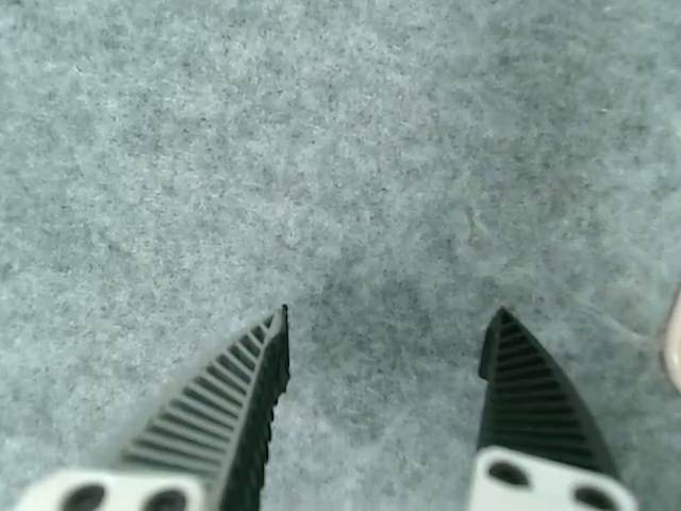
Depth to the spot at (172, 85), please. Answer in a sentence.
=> The camera is separated from the spot at (172, 85) by 5.8 inches.
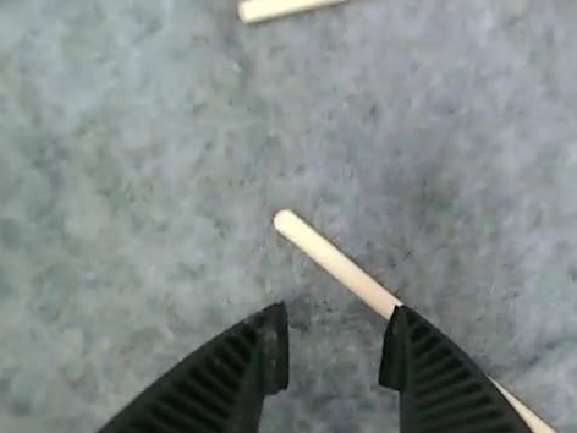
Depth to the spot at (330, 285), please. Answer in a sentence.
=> The camera is separated from the spot at (330, 285) by 5.4 inches.
